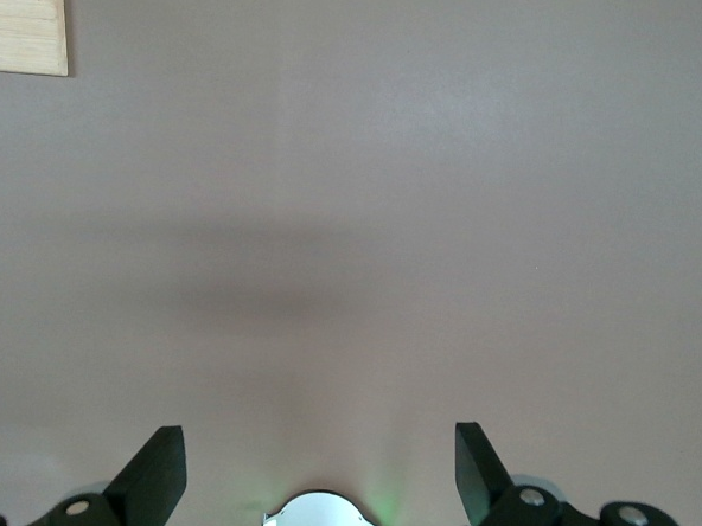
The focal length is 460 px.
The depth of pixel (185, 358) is 693 mm.
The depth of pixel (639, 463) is 702 mm.
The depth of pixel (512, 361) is 673 mm.
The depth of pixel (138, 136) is 619 mm.
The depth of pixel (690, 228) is 618 mm.
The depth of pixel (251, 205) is 635 mm.
